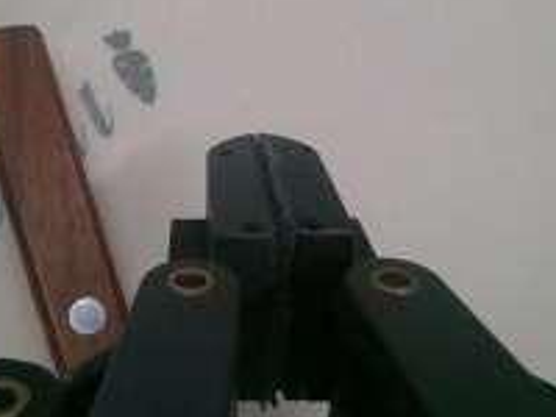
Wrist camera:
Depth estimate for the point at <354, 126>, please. ~14.3 cm
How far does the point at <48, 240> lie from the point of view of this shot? ~10.3 cm
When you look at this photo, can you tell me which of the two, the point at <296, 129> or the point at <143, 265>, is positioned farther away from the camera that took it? The point at <296, 129>
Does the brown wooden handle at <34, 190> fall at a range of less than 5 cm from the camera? Nope
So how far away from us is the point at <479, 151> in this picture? ~15.2 cm
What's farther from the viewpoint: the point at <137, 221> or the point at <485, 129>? The point at <485, 129>
